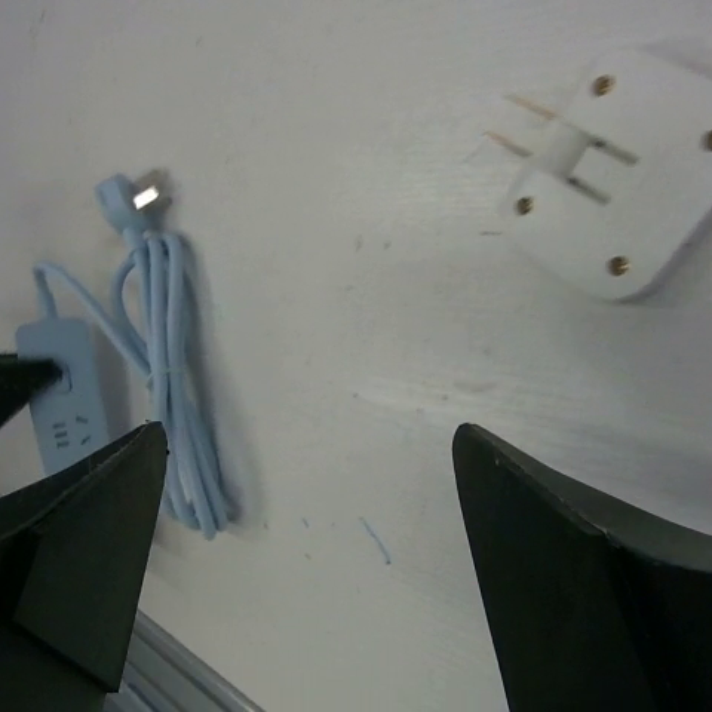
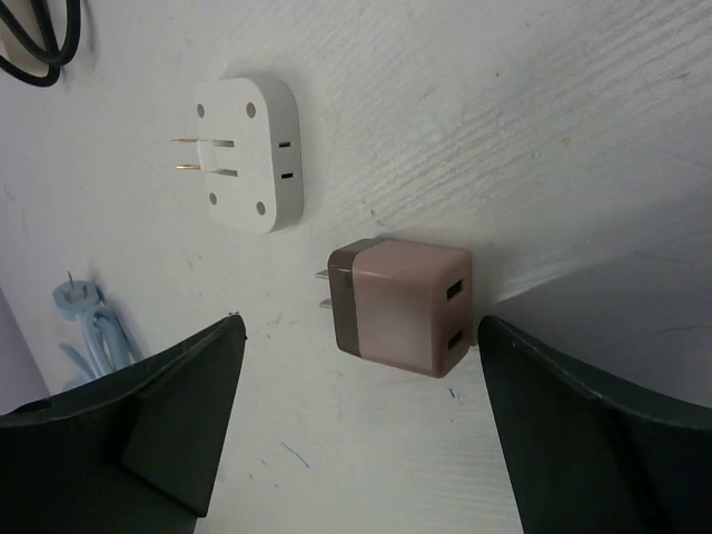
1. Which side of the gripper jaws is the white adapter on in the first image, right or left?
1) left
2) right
2)
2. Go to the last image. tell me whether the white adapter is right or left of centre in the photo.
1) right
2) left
2)
